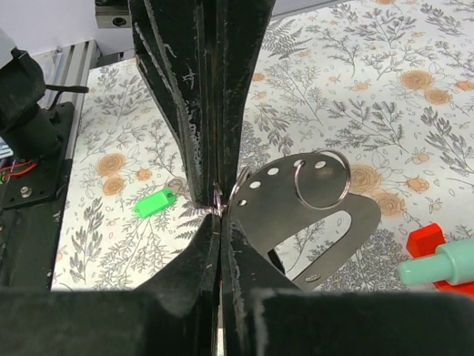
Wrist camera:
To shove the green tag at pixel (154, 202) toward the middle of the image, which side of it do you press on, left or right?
left
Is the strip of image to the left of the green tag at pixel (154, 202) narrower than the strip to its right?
yes
